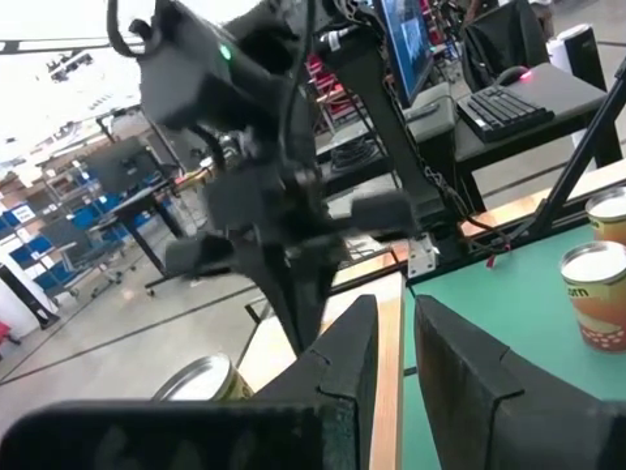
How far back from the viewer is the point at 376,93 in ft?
1.893

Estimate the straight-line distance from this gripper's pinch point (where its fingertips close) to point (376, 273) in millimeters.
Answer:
701

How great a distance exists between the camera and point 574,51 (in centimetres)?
154.4

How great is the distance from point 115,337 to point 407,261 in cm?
389.2

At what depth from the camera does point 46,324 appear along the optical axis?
5577mm

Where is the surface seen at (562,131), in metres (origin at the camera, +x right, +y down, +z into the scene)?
(0.573, -0.239, 0.912)

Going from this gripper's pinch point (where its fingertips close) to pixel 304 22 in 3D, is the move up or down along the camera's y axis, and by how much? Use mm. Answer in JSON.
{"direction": "up", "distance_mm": 185}

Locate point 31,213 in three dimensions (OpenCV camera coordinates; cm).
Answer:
(-332.5, -25.6, 537.8)

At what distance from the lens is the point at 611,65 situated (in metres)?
2.979

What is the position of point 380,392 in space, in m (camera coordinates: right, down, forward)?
(0.054, 0.125, 0.332)

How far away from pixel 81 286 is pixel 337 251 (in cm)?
608.6

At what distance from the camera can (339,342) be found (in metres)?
0.077

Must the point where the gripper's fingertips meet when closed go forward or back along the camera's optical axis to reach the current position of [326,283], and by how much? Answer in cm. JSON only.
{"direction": "forward", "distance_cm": 20.0}

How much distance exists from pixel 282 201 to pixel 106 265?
6006 millimetres

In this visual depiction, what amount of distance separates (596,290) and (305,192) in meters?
0.310

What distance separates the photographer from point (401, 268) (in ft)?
2.523

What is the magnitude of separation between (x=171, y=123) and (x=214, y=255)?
101 mm

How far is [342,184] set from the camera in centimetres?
111.5

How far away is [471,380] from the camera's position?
6.3cm

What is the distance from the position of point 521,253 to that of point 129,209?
4156 millimetres

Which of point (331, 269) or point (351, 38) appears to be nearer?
point (331, 269)

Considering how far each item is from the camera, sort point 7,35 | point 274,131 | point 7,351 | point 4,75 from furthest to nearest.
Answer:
1. point 7,351
2. point 4,75
3. point 7,35
4. point 274,131

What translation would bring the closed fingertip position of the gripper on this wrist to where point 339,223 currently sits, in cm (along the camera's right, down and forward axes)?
(-0.2, -2.8, 18.9)

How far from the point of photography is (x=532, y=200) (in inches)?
29.32

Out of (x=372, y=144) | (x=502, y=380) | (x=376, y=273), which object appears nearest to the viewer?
(x=502, y=380)

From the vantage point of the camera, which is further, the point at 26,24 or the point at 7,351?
the point at 7,351

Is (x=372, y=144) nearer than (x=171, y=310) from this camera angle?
Yes
